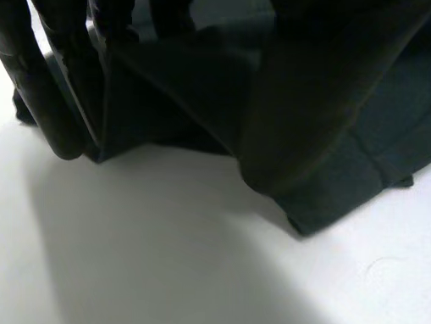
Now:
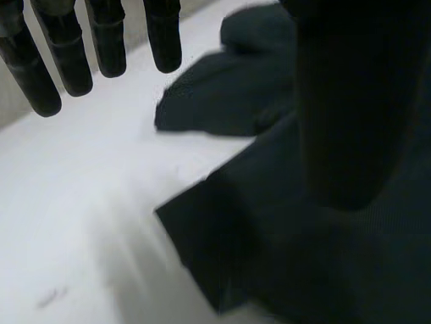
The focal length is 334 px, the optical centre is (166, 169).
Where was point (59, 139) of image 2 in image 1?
out of view
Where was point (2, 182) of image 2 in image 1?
out of view
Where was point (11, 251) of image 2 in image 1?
out of view
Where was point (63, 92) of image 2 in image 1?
out of view
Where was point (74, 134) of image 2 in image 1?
out of view
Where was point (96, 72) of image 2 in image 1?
out of view
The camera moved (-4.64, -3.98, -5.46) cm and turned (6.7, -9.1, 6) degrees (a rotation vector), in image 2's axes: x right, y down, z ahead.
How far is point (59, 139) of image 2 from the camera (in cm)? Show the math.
Same point in image 1: out of view, so can't triangulate
Depth by eye ≈ 52.1 cm
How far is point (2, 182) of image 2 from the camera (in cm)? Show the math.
Same point in image 1: out of view, so can't triangulate
Depth by eye ≈ 48.5 cm
